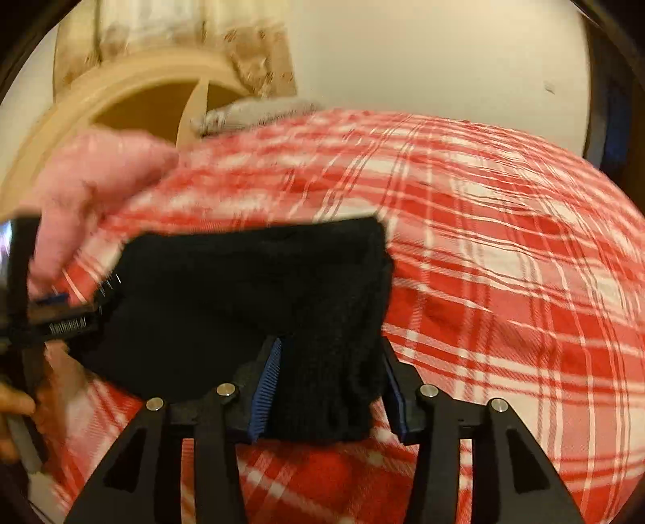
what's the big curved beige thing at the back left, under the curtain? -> It looks like the headboard of a bed.
Tell me if the surface at 402,342 is beyond 0.07 m from the camera. -> yes
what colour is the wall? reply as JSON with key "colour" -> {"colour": "white"}
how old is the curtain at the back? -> can't tell from a photo
Using depth, how far is the spot located at 242,290 from the surface at 234,314? Answer in metres. -> 0.016
Where along the depth axis is the spot located at 242,290, counting from the camera? Answer in metres. -> 0.153
